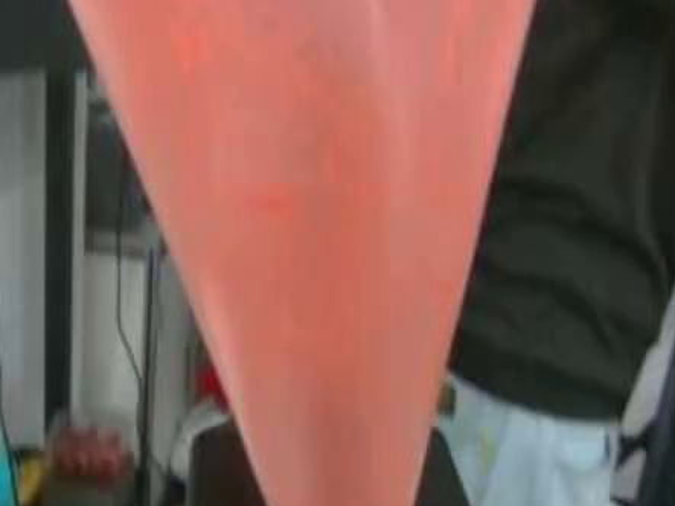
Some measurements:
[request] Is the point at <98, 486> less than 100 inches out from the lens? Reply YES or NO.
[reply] YES
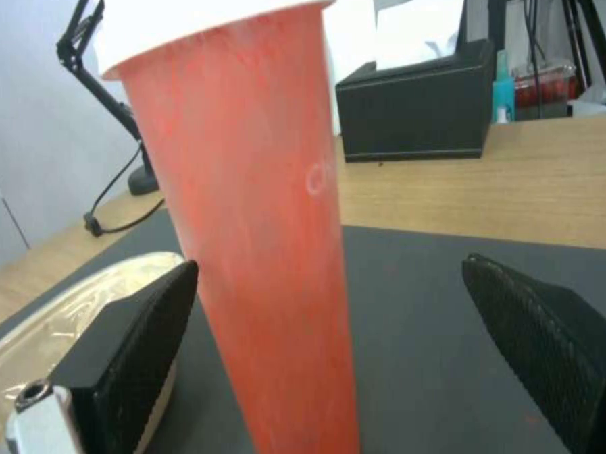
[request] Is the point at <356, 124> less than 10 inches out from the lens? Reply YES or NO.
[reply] NO
